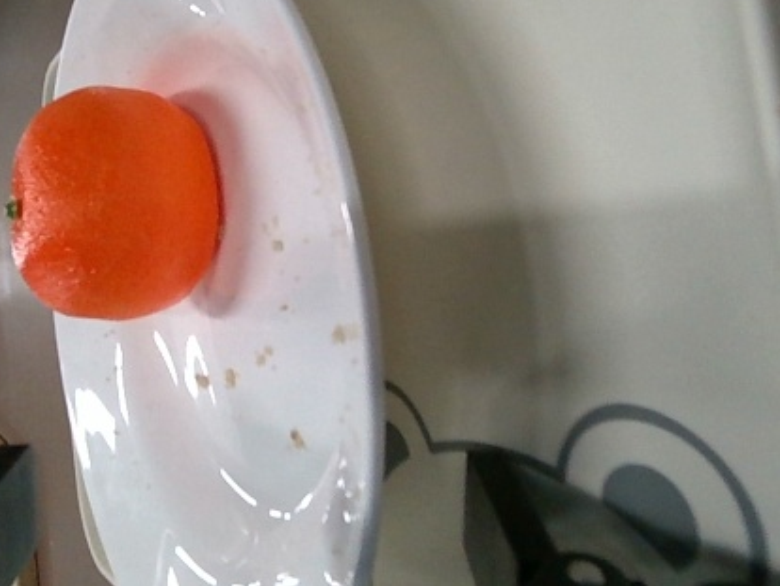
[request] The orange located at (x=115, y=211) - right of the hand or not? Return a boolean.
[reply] false
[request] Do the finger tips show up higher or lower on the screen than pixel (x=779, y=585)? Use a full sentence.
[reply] In the photo, the finger tips appear higher than pixel (x=779, y=585).
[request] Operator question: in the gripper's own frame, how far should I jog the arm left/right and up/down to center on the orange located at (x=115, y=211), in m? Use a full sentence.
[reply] It's 0.040 m to the left and 0.053 m up in the gripper's frame.
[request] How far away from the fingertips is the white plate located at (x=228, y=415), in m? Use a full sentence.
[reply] The gap between the jaw tips and the white plate located at (x=228, y=415) is about 0.061 m.
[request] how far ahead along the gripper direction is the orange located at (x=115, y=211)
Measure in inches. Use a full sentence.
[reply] The along-axis distance from the fingertips to the orange located at (x=115, y=211) works out to 1.5 in.
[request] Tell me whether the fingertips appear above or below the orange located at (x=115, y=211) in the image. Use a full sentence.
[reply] In the image, the fingertips are below the orange located at (x=115, y=211).
